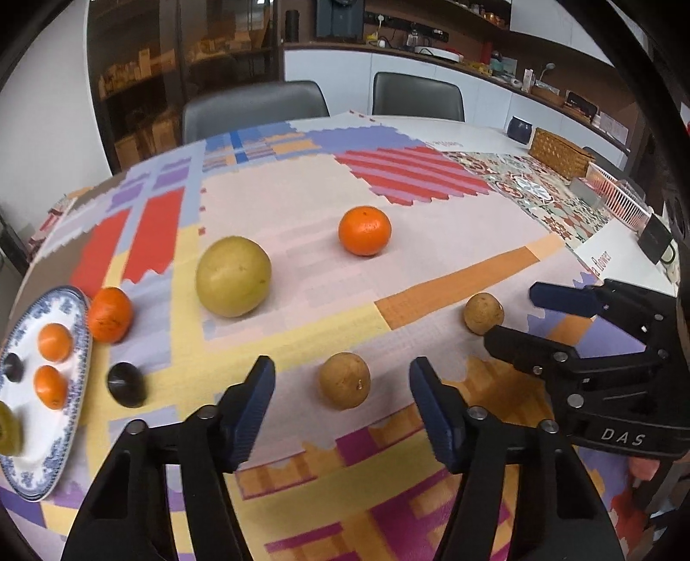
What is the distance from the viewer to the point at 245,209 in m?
0.249

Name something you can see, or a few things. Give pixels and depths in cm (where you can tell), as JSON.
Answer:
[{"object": "small brown fruit", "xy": [344, 380], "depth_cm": 11.7}, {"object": "large yellow-green fruit", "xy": [233, 276], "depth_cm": 13.7}, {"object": "dark mug", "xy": [521, 130], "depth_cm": 61.1}, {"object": "blue-patterned plate", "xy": [26, 458]}, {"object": "wicker basket", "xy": [561, 153]}, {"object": "dark plum", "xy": [126, 384], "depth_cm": 10.6}]

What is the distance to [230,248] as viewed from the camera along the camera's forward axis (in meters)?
0.140

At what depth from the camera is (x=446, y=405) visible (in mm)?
78

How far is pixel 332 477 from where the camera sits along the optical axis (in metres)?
0.105

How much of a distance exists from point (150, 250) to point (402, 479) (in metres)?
0.275

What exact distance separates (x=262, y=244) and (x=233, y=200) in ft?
0.310

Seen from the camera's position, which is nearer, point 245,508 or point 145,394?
point 245,508

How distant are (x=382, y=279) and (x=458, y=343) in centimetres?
7.0

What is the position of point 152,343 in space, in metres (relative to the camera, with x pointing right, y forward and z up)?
(-0.129, 0.145, -0.034)

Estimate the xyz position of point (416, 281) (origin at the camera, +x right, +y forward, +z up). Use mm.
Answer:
(55, 190, 9)

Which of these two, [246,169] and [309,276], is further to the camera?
[246,169]

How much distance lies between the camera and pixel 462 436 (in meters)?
0.065

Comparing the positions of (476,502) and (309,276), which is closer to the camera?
(476,502)

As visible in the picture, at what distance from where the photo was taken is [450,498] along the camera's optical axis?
0.313 feet

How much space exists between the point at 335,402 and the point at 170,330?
0.122m

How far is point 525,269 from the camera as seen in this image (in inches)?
8.14

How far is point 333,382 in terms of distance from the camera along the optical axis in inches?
4.64
